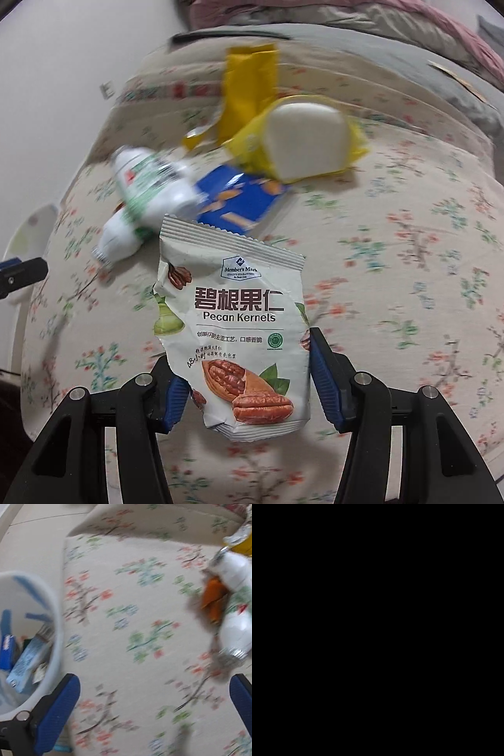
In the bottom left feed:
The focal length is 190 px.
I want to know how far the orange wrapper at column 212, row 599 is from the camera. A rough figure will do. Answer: ~0.18 m.
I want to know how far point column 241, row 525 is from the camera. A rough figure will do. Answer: ~0.21 m.
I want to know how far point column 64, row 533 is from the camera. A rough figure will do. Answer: ~0.68 m.
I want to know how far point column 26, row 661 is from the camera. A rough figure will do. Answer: ~0.26 m.
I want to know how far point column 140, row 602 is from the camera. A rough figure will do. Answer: ~0.18 m.
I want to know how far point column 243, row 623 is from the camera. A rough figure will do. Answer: ~0.14 m.
